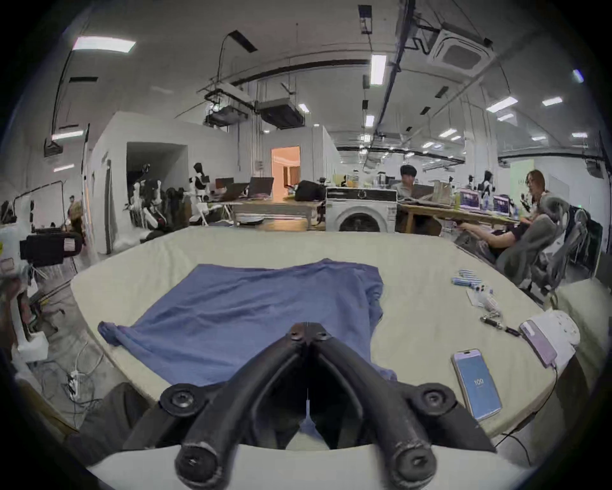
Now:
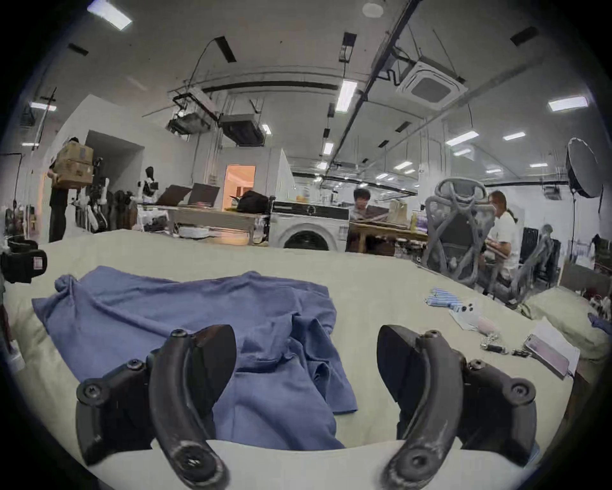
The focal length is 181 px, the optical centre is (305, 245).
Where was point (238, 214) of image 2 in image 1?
[297, 203]
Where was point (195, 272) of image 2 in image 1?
[279, 260]
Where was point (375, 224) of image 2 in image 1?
[421, 204]
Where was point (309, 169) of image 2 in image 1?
[353, 142]
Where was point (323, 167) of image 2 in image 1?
[367, 140]
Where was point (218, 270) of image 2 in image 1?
[295, 257]
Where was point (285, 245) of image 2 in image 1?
[340, 227]
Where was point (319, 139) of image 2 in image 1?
[358, 111]
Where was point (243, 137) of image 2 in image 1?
[283, 120]
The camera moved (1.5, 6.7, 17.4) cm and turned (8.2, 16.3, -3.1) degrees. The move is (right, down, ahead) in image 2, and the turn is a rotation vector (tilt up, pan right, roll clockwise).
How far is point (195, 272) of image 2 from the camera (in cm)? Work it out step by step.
Match in image 1: (279, 260)
Lens distortion: too large to triangulate
Depth ≈ 45.0 cm
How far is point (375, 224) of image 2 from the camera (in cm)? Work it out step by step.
Match in image 1: (421, 204)
Lens distortion: too large to triangulate
Depth ≈ 130.5 cm
